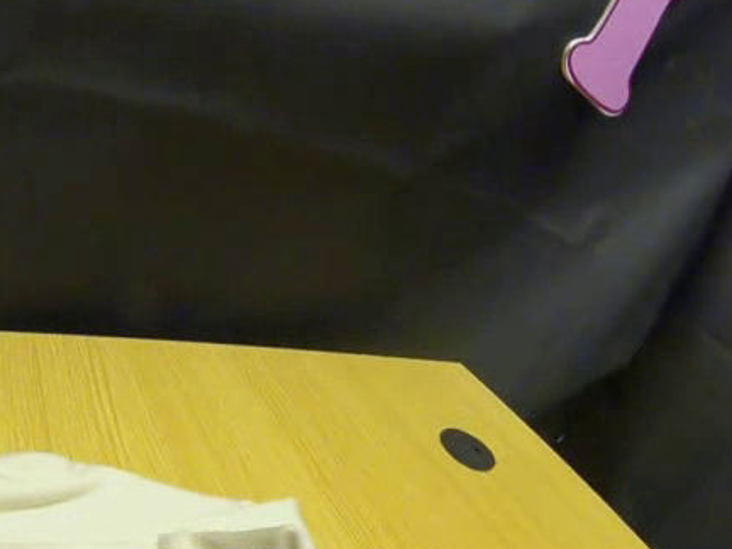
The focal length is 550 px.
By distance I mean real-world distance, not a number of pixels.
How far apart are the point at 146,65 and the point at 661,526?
0.862 meters

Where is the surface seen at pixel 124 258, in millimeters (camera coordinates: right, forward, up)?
(-152, 325, 18)

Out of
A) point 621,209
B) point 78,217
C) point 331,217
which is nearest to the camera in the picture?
point 78,217

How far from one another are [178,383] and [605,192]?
1.539 feet

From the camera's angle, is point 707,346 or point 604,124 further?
point 707,346

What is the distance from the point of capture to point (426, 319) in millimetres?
503

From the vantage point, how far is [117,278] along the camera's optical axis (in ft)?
1.078

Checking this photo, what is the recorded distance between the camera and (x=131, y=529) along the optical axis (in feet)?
0.581

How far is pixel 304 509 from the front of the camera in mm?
242

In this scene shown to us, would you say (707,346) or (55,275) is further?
(707,346)

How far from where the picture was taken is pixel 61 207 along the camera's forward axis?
0.284 m

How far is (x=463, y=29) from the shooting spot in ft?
1.215

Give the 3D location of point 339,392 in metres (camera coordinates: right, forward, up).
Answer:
(-0.018, 0.384, -0.097)

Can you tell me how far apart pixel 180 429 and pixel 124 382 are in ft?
0.173

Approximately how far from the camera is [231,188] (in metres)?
0.345

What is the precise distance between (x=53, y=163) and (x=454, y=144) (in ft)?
0.954

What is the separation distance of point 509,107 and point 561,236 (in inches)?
6.87

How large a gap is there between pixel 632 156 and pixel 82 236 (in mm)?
527

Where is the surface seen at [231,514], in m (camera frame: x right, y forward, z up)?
(-0.057, 0.207, -0.117)

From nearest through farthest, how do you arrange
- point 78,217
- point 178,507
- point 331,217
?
point 178,507, point 78,217, point 331,217

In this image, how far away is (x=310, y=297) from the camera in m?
0.427

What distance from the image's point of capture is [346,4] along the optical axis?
1.037 ft

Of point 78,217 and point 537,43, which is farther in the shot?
point 537,43
